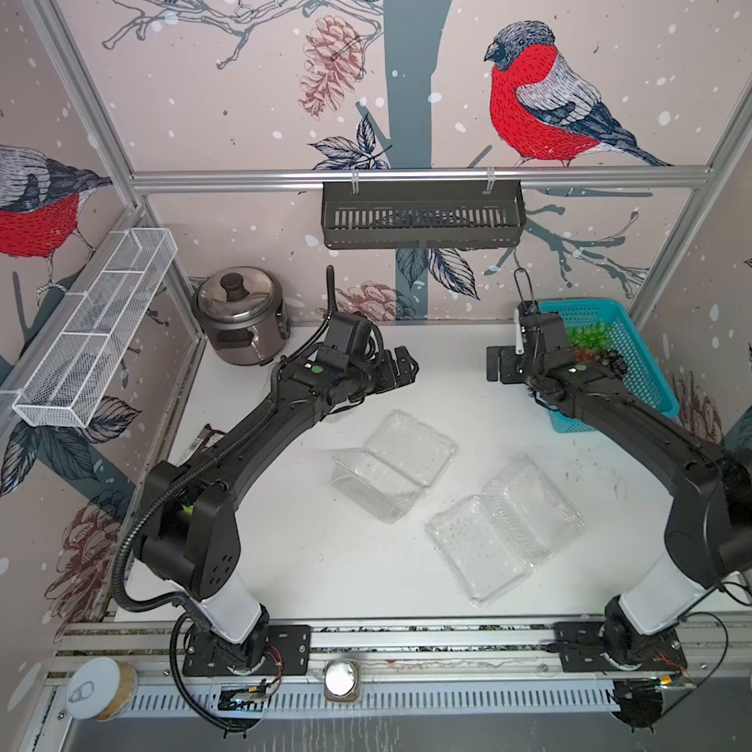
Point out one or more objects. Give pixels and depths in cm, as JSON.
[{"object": "black hanging wire basket", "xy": [370, 214], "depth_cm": 108.6}, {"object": "white wire mesh shelf", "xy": [67, 389], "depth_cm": 71.0}]
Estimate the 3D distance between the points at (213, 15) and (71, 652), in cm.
109.4
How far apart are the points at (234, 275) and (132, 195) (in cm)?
25.3
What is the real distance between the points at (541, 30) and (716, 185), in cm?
48.6
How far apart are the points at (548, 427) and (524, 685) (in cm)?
49.7
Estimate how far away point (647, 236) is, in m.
1.069
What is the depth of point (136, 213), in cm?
96.8
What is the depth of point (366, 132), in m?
0.912
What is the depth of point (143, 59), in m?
0.793
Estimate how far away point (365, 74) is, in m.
0.834
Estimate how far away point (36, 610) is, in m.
0.749
